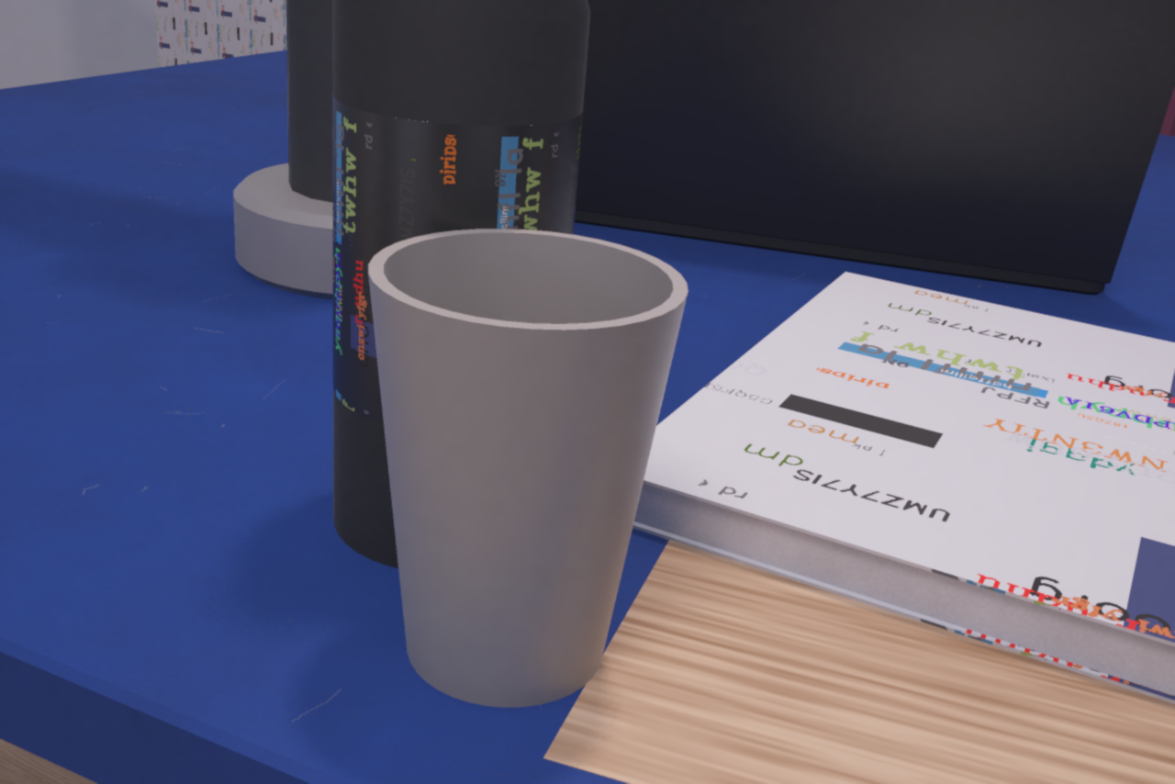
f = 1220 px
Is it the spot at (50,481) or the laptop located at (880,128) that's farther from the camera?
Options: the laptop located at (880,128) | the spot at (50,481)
the laptop located at (880,128)
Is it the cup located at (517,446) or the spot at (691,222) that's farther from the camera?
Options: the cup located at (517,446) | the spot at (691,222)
the spot at (691,222)
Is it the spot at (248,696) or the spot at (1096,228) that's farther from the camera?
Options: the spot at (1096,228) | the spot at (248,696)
the spot at (1096,228)
